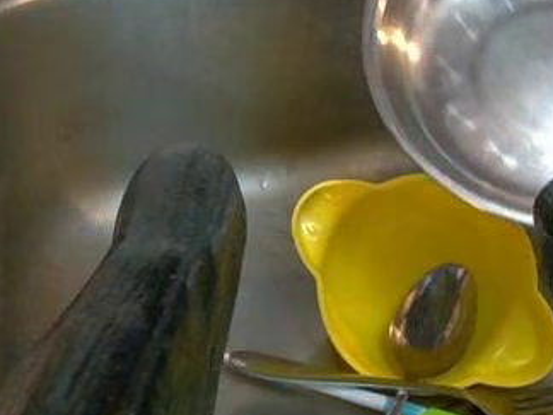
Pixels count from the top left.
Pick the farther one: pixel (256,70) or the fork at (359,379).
pixel (256,70)
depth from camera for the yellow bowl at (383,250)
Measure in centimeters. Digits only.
33.9
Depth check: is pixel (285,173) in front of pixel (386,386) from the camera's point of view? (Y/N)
N
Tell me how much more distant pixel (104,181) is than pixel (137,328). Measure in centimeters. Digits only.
32.6
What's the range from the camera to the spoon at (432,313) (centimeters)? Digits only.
33.3
